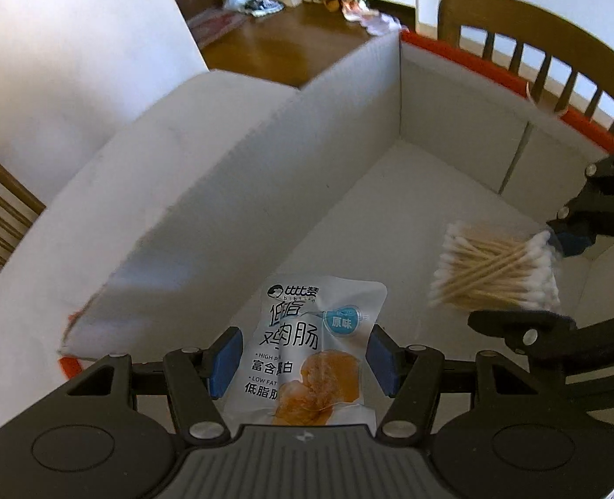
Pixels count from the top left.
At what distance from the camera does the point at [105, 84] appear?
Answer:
77.1 cm
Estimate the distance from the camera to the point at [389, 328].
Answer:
19.6 cm
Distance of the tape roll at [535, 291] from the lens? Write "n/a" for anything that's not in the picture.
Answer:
n/a
